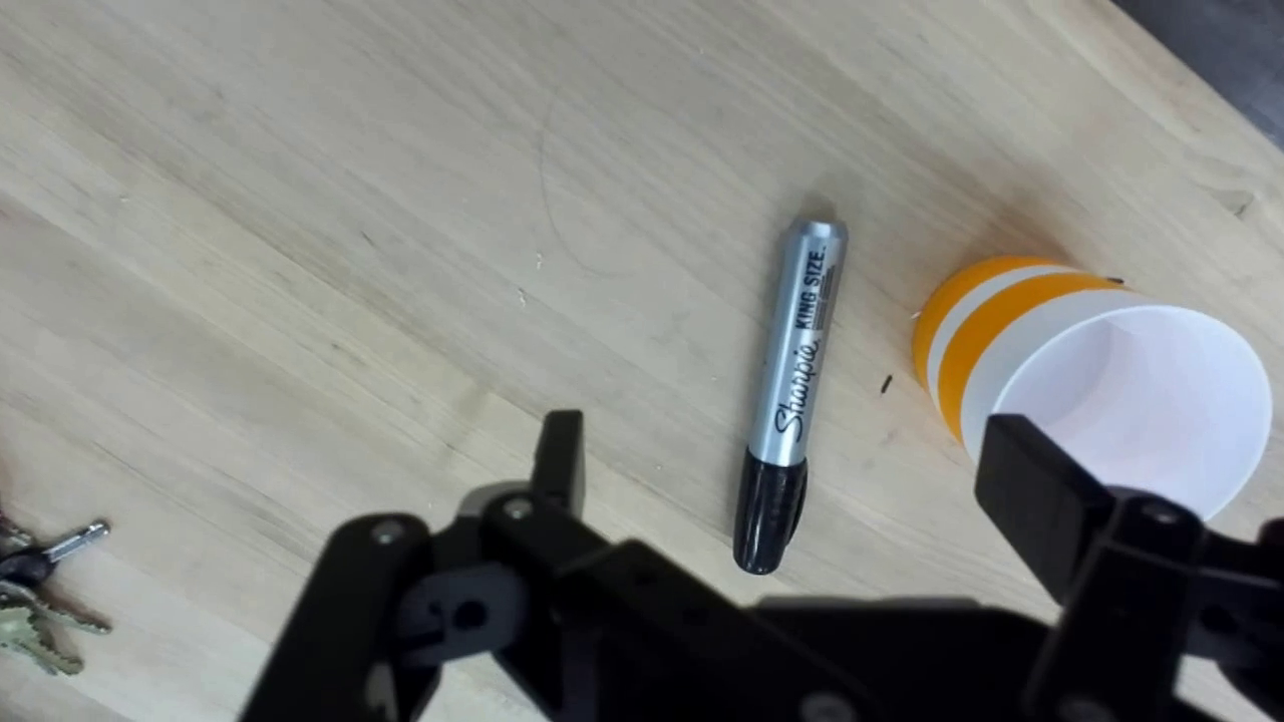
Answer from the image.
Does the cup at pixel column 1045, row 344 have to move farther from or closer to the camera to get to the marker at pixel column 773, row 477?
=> farther
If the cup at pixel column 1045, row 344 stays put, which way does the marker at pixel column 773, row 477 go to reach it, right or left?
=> right
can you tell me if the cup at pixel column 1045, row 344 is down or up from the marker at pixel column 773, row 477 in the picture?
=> up
